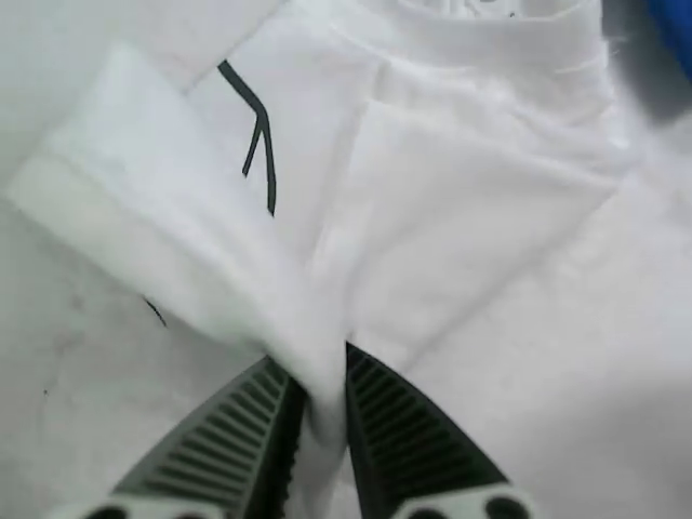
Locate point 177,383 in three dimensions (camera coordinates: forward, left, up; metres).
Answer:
(0.221, 0.076, -0.056)

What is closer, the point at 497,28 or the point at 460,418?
the point at 497,28

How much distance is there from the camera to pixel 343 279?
0.204 meters

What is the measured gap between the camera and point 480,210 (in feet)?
0.640

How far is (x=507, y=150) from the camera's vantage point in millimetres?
189

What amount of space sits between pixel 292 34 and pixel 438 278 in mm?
110

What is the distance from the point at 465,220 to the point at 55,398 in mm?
201

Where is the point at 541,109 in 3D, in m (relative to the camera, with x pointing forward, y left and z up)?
(0.184, -0.073, 0.056)

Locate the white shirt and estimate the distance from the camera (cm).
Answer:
(465, 216), 19.6 cm

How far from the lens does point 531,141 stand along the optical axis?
18.7 centimetres

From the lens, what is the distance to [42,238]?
0.680 ft

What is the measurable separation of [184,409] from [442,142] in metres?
0.163

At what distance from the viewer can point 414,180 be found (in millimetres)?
193

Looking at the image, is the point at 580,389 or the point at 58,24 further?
the point at 580,389

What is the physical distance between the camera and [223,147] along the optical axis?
19.4 centimetres

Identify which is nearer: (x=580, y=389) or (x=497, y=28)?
(x=497, y=28)

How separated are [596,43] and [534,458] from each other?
17.5 centimetres

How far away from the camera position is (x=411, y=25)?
0.586 ft
